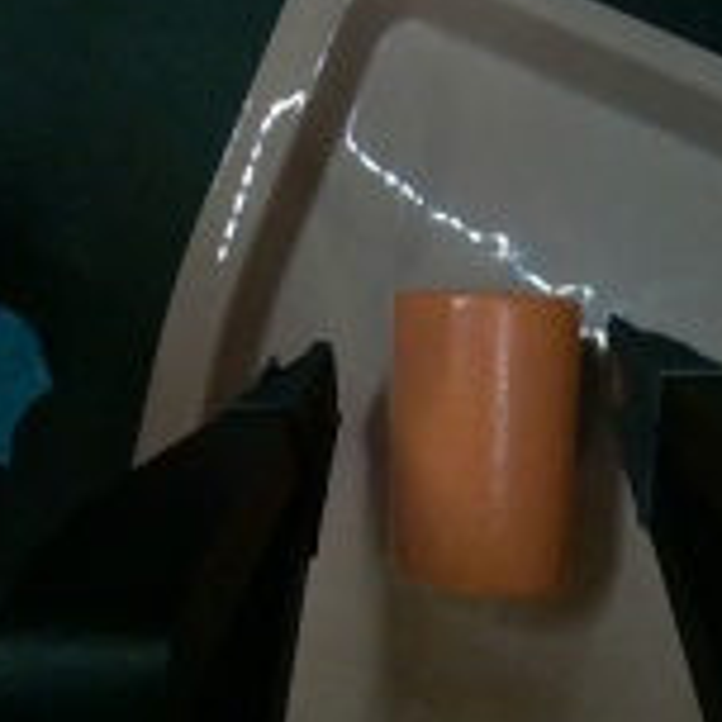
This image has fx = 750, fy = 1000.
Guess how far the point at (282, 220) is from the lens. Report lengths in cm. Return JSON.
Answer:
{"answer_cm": 17.6}
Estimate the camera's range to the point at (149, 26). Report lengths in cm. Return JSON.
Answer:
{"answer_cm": 19.0}
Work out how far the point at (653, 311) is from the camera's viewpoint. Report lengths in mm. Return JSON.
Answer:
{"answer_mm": 166}
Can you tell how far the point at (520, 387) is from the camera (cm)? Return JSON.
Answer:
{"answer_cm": 13.1}
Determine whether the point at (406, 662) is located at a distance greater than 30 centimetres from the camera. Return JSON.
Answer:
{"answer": false}
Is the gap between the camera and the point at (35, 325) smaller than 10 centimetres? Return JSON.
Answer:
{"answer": false}
